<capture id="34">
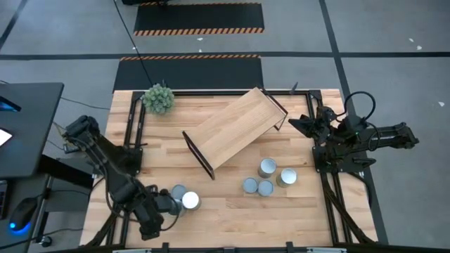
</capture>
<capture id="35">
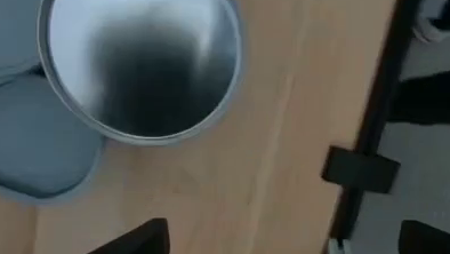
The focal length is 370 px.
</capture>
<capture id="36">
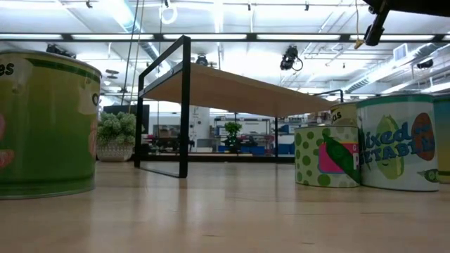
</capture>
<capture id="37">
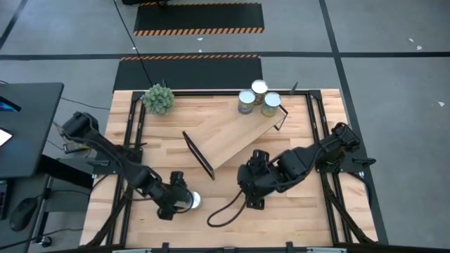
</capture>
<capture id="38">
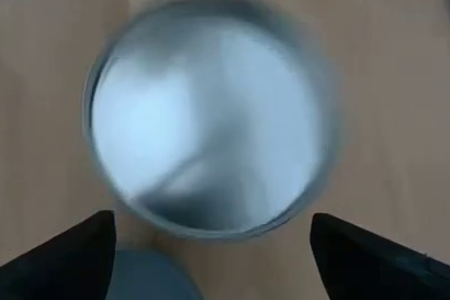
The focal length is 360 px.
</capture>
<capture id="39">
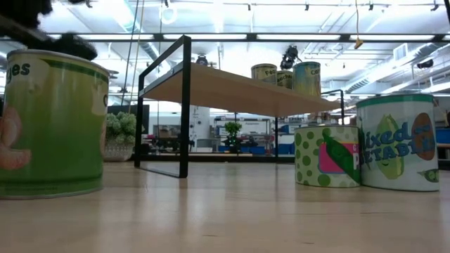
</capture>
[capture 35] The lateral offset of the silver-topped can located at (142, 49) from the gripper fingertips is 5.6 cm left.
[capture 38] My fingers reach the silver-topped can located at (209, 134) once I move 0.4 cm left, 3.1 cm up and 0.2 cm forward.
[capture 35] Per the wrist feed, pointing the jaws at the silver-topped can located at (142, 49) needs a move up.
